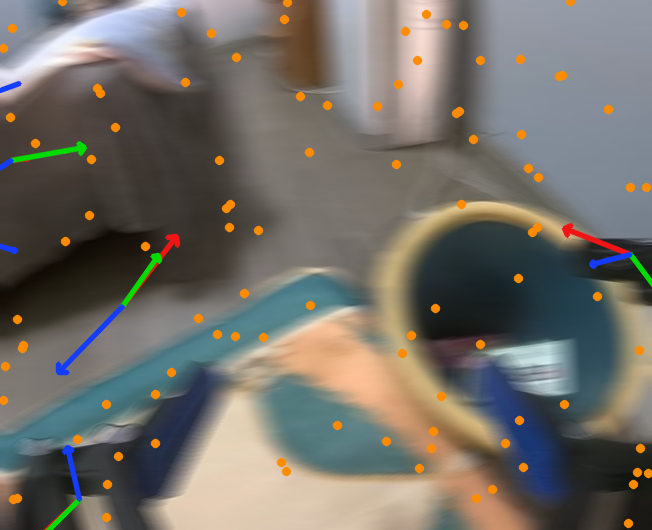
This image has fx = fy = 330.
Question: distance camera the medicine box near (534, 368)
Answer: Around 30.9 cm.

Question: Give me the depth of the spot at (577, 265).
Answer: Somewhere near 12.6 cm.

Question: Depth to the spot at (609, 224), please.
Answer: About 48.8 cm.

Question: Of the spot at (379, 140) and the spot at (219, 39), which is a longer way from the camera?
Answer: That's the spot at (219, 39).

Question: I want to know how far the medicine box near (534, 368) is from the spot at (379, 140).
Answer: The distance is about 75.3 cm.

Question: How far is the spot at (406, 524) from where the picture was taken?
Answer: 16.6 cm.

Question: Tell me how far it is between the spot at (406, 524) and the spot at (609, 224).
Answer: It comes to 66.2 cm.

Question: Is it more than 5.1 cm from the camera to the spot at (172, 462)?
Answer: yes

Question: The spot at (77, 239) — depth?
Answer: Roughly 54.6 cm.

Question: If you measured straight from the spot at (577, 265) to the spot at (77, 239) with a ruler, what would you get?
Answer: It's about 76.5 cm.

